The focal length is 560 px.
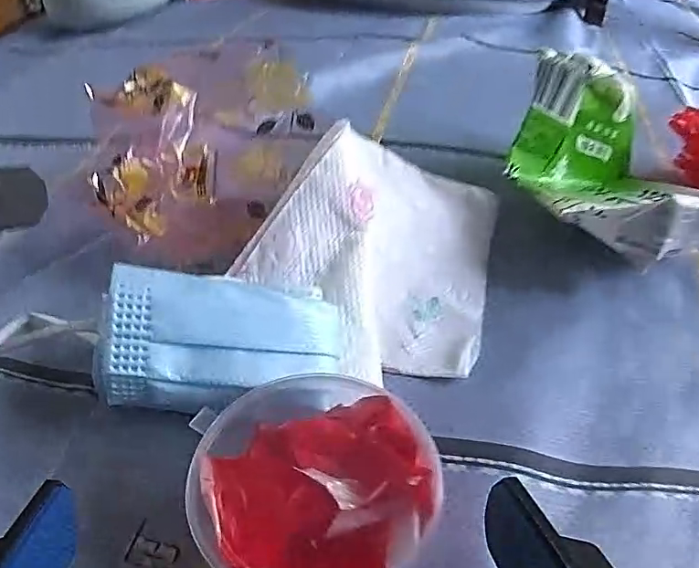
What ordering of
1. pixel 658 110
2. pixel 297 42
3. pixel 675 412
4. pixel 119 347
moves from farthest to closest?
pixel 297 42 → pixel 658 110 → pixel 675 412 → pixel 119 347

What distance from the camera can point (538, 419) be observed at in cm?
16.1

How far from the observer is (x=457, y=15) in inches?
17.04

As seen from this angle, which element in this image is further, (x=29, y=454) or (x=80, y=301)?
(x=80, y=301)

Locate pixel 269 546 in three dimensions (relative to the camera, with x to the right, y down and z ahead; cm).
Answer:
(-1.6, 5.5, 10.7)

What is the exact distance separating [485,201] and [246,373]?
13.1cm

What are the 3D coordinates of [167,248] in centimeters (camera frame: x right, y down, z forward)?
(-6.7, -1.4, 20.3)

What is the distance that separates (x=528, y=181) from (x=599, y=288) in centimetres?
4.9

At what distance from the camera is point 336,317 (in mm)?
156

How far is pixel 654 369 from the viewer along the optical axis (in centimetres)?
17.4

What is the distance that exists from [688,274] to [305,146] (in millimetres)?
167

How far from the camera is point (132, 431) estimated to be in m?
0.158

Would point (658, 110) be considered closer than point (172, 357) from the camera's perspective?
No

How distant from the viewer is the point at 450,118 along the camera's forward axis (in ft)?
0.971

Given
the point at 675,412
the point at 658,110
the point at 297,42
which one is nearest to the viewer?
the point at 675,412

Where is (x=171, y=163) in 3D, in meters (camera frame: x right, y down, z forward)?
(-0.068, -0.048, 0.209)

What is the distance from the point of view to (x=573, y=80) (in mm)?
202

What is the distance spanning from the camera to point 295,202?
0.186 meters

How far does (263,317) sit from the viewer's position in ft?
0.471

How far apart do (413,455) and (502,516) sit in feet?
0.081

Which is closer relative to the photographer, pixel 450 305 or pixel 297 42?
pixel 450 305

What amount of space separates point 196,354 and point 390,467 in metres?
0.056

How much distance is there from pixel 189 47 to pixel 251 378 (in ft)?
1.152
